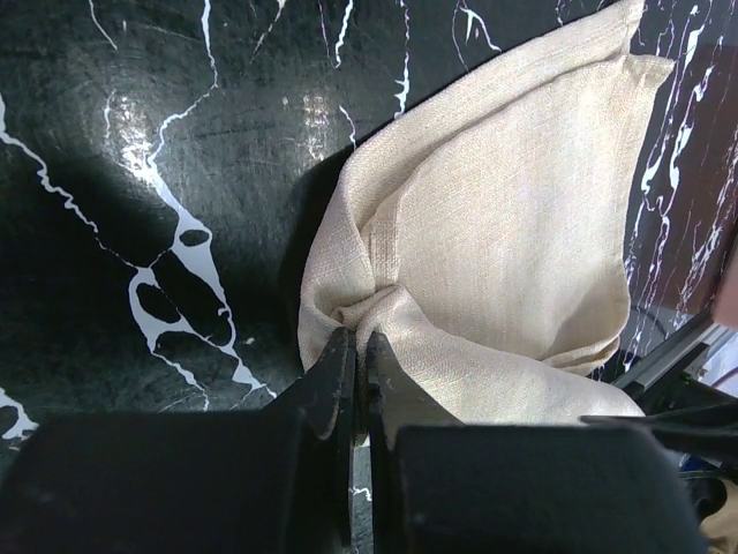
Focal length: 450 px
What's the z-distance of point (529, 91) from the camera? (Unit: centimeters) 18.2 cm.
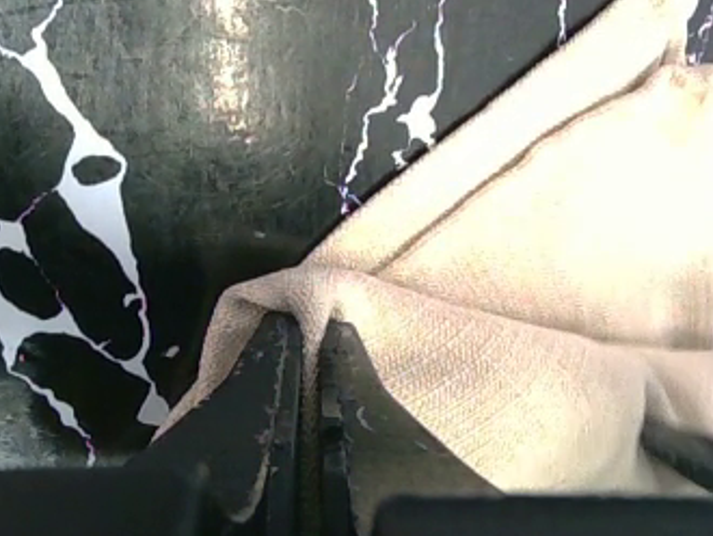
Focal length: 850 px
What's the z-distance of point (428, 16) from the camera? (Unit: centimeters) 15.3 cm.
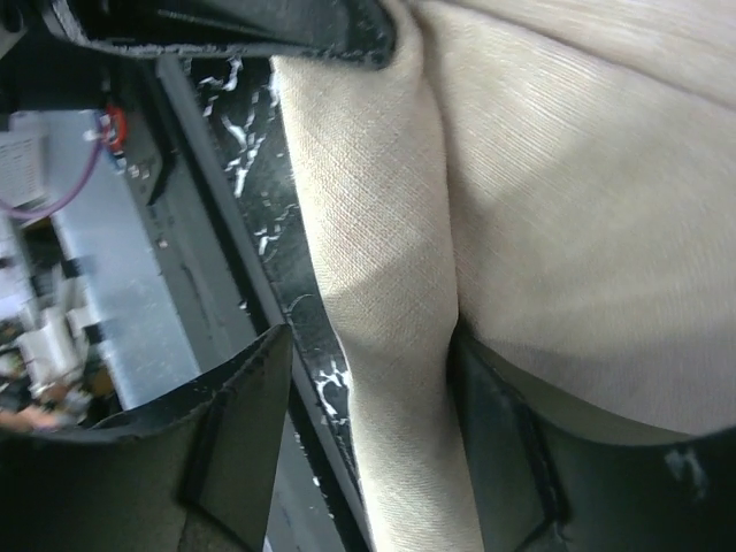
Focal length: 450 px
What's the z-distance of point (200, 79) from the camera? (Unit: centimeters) 24.0 cm.
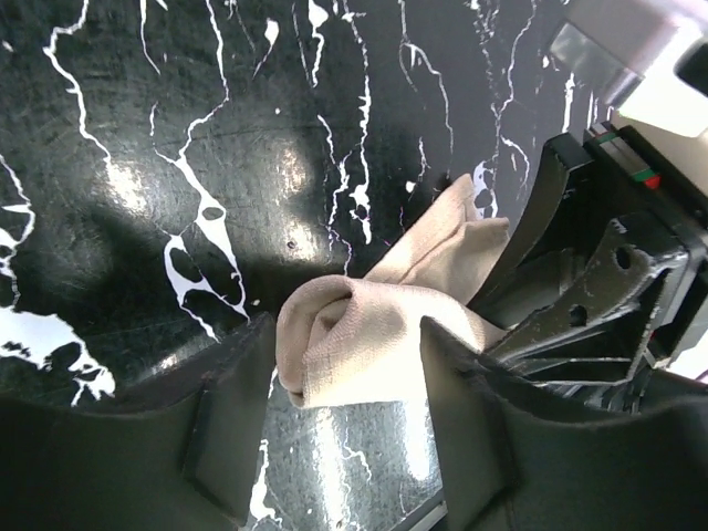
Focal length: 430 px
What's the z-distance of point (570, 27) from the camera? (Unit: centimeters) 12.1 cm.
